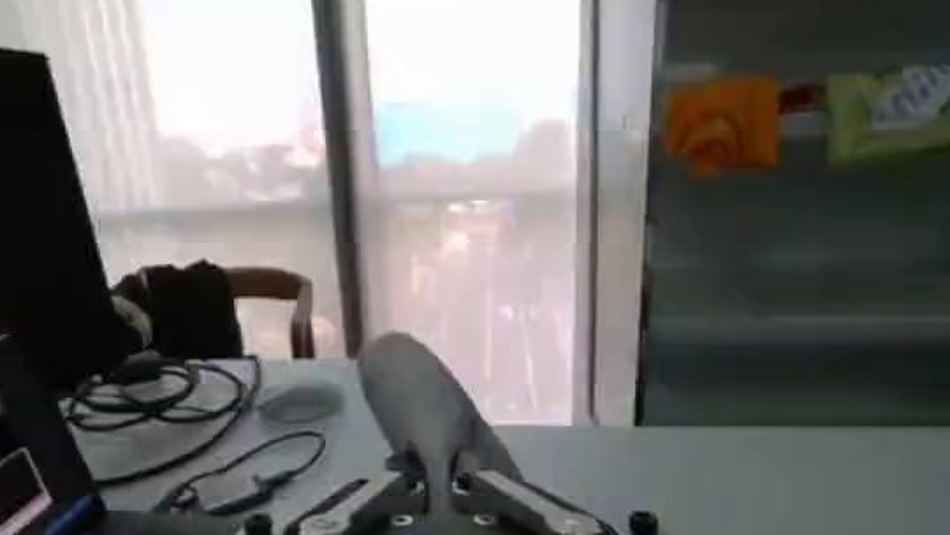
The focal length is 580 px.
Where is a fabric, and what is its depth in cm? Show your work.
Position in the image: (722, 118)
Endpoints: (722, 80), (722, 173)
Size in pixels = 173 - 80 = 93 px
Actual size ≈ 15.6 cm
Distance from the camera = focal length * actual size / size in pixels = 580 * 15.6 / 93 = 97.3 cm
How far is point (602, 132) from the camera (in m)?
1.40
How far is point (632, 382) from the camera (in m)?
1.08
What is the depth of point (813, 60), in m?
1.29
